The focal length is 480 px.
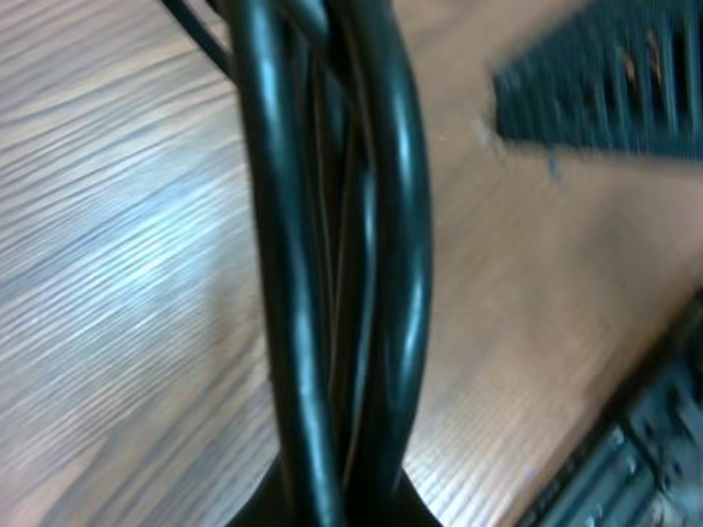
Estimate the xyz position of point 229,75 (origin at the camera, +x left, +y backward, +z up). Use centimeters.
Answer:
(7.4, -28.5, 11.3)

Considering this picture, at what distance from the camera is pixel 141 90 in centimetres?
26.8

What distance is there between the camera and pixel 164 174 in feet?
0.87

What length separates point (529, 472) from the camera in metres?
0.31

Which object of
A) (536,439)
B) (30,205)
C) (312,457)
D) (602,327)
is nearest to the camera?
(312,457)

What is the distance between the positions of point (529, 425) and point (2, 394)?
305 mm

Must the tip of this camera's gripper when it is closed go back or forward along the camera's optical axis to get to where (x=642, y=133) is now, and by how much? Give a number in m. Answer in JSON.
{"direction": "forward", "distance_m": 0.017}

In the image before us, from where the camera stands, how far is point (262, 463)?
0.843 ft

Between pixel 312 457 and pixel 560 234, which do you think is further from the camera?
pixel 560 234

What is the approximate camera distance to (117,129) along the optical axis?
260 millimetres

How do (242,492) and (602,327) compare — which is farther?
(602,327)

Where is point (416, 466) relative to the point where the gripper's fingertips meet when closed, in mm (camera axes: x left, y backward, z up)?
(-41, -192, -89)

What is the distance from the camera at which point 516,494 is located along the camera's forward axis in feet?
1.01

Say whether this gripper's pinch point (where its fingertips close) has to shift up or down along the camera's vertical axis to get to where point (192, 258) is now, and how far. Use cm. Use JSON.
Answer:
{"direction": "up", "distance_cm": 3.7}

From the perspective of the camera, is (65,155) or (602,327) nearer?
(65,155)

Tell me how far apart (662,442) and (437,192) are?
23.1cm

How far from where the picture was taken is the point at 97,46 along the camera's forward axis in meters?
0.26

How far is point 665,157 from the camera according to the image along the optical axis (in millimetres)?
114

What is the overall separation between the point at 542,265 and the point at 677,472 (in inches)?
6.54

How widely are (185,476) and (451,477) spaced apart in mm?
158

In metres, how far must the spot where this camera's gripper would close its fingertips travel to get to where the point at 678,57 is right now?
0.11

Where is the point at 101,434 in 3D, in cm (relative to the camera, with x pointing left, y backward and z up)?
(12.4, -23.3, -8.5)

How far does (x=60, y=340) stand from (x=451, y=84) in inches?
11.70

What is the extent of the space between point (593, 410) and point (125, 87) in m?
0.37

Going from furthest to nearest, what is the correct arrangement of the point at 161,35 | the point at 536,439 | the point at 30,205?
1. the point at 536,439
2. the point at 161,35
3. the point at 30,205

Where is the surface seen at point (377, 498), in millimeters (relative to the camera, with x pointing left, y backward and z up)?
(-3, -61, -30)

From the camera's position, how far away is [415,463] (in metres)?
0.29
